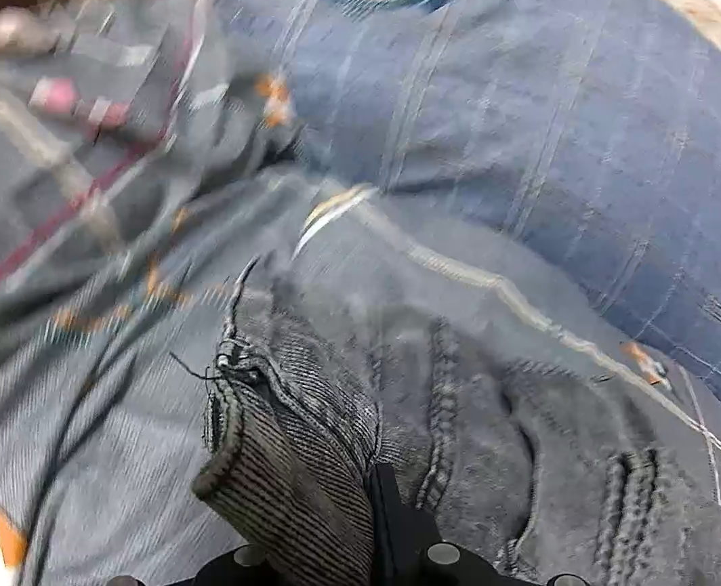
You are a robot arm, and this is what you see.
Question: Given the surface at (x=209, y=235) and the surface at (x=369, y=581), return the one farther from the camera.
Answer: The surface at (x=209, y=235)

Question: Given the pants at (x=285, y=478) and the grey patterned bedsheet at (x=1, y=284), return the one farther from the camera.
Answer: The grey patterned bedsheet

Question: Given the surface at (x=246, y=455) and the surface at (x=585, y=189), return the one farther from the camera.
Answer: The surface at (x=585, y=189)

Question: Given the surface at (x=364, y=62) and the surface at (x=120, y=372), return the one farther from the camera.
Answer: The surface at (x=364, y=62)

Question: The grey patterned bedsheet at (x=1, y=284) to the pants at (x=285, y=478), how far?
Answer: Approximately 170 mm

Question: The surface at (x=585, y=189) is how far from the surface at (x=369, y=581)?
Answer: Approximately 453 mm

